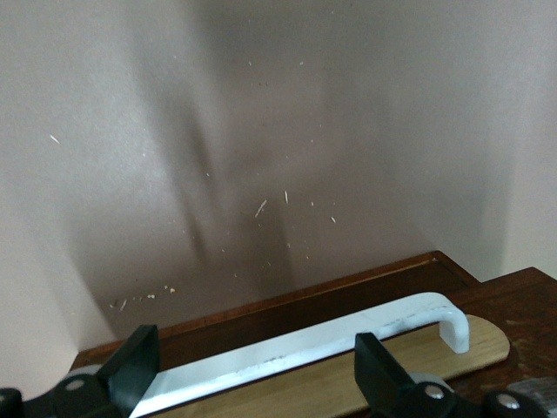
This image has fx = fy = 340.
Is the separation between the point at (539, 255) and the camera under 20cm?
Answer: Nope.
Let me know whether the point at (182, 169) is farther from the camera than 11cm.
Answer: Yep.
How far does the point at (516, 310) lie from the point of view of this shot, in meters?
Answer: That's 0.230m.
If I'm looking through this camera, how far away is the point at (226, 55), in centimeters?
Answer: Maybe 22.6cm.
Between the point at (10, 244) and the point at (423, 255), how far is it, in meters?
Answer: Approximately 0.344m.
